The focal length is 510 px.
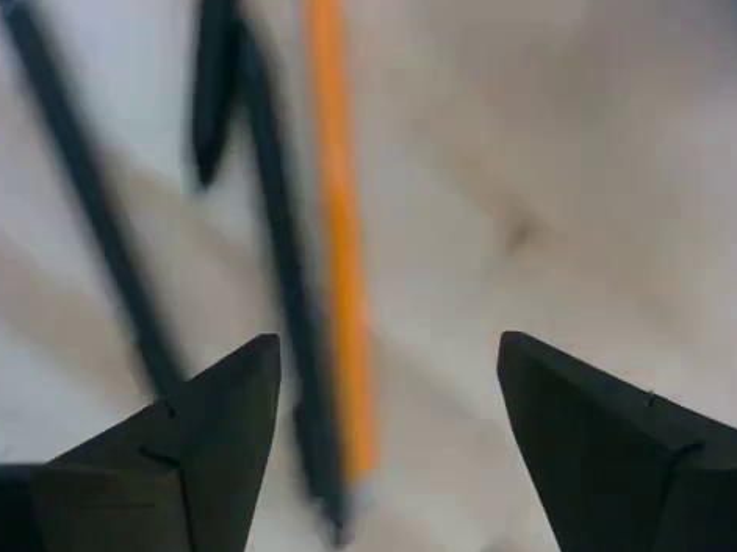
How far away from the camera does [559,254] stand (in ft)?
0.41

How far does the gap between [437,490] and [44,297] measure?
0.13 metres

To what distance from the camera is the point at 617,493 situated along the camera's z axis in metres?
0.07

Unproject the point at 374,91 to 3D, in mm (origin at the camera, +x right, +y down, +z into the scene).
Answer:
(1, -44, 121)

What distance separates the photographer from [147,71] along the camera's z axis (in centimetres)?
12.7

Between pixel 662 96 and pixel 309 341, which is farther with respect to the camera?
pixel 309 341

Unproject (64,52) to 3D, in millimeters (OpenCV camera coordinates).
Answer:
(-79, -58, 128)

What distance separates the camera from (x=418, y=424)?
5.54 inches

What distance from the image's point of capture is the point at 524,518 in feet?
0.47

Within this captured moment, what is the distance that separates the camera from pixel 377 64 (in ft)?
0.39

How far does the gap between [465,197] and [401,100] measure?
28 mm

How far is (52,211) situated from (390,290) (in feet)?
0.32

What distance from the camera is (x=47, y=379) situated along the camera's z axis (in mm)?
154

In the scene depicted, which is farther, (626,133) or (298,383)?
(298,383)

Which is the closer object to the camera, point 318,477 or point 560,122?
point 560,122

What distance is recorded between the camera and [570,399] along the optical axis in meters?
0.08

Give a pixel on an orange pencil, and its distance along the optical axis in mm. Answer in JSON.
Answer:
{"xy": [332, 229], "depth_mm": 130}

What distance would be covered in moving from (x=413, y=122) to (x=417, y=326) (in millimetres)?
51
